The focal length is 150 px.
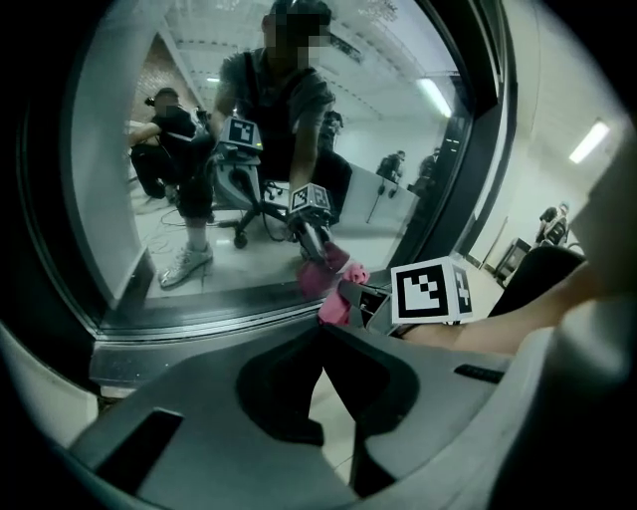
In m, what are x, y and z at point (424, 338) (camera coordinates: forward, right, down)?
(0.136, 0.117, 0.097)

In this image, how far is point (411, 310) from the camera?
0.436 ft

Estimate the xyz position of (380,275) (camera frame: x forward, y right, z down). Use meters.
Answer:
(0.562, 0.235, 0.089)

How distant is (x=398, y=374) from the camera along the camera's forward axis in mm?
45

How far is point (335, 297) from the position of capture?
262 millimetres

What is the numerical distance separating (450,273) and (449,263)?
0.033 feet

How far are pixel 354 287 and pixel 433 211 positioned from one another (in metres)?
0.45

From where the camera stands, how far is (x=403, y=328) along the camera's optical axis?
14.9cm

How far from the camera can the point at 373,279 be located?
1.746 feet

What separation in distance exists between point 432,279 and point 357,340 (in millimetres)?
106

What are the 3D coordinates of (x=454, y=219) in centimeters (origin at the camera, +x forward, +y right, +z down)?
(39.7, 44.5, -11.1)

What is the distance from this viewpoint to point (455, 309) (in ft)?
0.35

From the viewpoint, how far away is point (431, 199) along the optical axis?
44.2 centimetres

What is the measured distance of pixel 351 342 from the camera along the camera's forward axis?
0.08 meters

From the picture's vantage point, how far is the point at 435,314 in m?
0.12

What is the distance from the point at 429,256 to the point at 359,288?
43.7 centimetres
